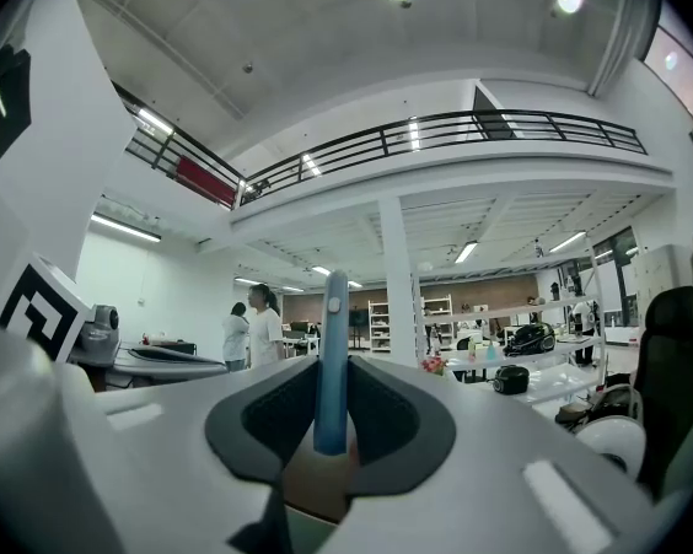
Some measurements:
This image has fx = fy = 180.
distance camera the point at <267, 249> Around 3.33 m.
closer to camera: the point at <291, 101> or the point at <299, 331>? The point at <291, 101>, it seems.
Estimate depth: the point at <356, 258>. Estimated at 4.33 m.
i need the depth for the point at <495, 366> Roughly 1.23 m.
depth of the point at <372, 292> 5.92 m.
